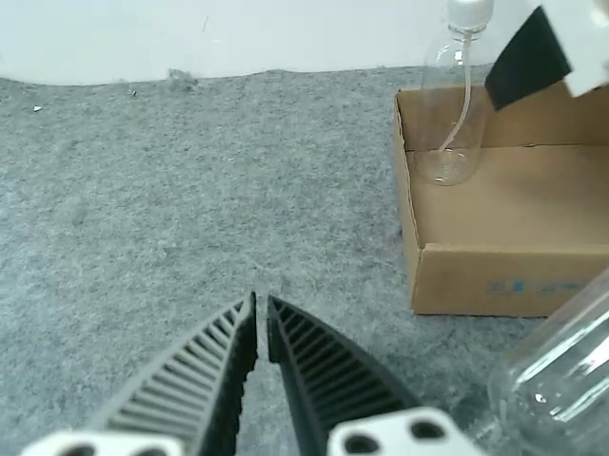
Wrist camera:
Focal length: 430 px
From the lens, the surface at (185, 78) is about 560 mm away.
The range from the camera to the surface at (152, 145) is 431 mm.
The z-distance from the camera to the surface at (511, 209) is 332 mm.
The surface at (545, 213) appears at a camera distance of 325 mm.
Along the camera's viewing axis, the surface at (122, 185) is 397 mm out.
